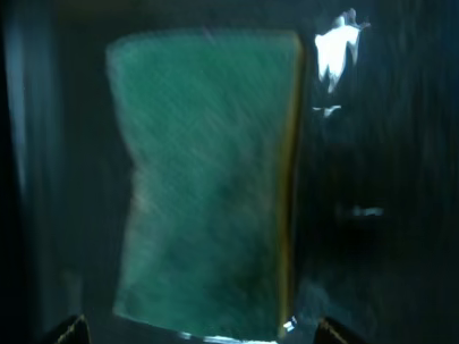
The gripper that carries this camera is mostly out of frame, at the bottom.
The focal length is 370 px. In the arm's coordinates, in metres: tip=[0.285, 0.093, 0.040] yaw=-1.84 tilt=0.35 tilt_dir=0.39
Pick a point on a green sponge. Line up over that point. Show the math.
Green sponge: at (209, 178)
Where the gripper would land: (213, 304)
Gap right in the image ≈ -0.002 m
Gap up in the image ≈ 0.039 m
Image right, in the arm's axes = (cos(yaw), sin(yaw)) = (cos(-1.84), sin(-1.84)) = (-0.266, -0.964)
Image up, in the arm's axes = (-sin(yaw), cos(yaw)) = (0.964, -0.266)
Move = gap right × image right + gap up × image up = -0.002 × (-0.266, -0.964) + 0.039 × (0.964, -0.266) = (0.038, -0.008) m
Goal = tip + move = (0.285, 0.093) + (0.038, -0.008) = (0.323, 0.085) m
Distance to move = √(0.038² + (-0.008)²) = 0.039 m
Lined up before the move (within 0.02 m)? 0.039 ≥ 0.02, so no
